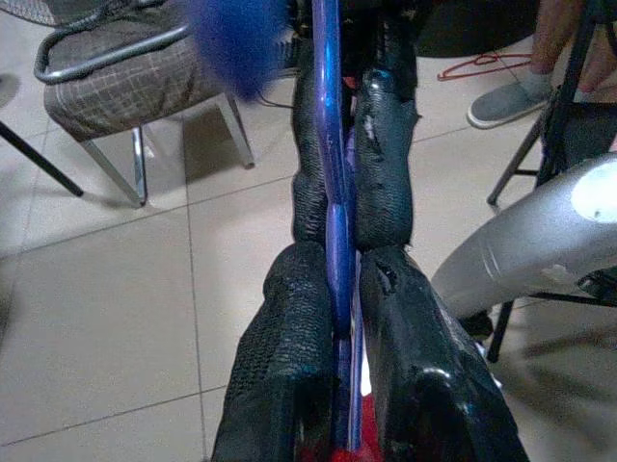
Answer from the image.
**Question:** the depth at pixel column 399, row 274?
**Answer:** ~7.4cm

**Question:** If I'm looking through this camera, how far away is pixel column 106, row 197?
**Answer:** ~122.5cm

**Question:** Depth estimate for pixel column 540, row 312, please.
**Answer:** ~89.8cm

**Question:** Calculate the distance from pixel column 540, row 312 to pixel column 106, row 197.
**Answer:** ~125.2cm

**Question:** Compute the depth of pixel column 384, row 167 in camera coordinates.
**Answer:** ~10.0cm

